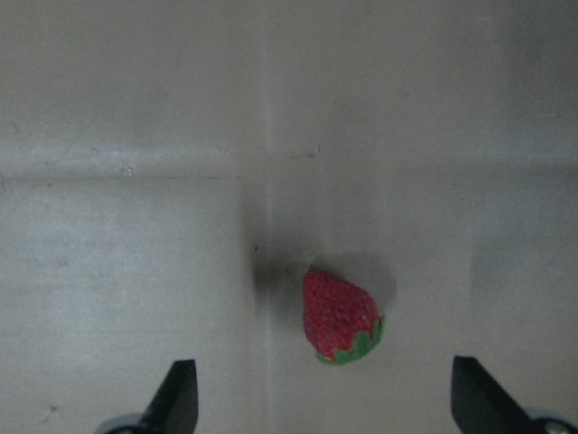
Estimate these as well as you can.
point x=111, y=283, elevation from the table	0 millimeters
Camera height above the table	170 millimeters
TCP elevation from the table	27 millimeters
